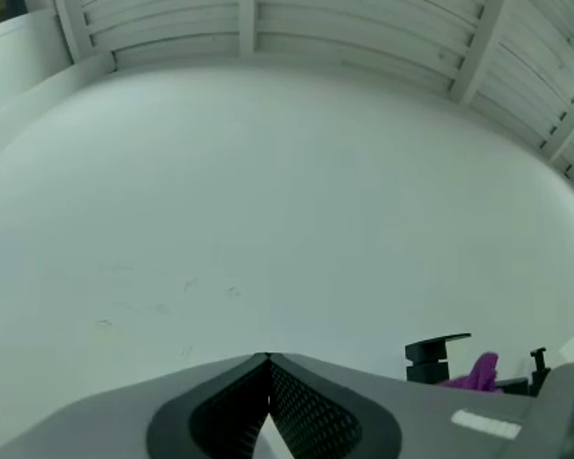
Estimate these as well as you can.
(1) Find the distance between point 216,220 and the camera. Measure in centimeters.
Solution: 38.2 centimeters.
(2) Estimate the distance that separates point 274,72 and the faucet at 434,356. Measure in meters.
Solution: 1.381 meters.
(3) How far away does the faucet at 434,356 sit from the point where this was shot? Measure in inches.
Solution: 8.1 inches.
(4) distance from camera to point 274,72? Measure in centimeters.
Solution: 106.6 centimeters.
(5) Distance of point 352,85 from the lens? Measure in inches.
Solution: 42.0 inches.
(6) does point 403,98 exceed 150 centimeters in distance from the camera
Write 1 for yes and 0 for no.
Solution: 0
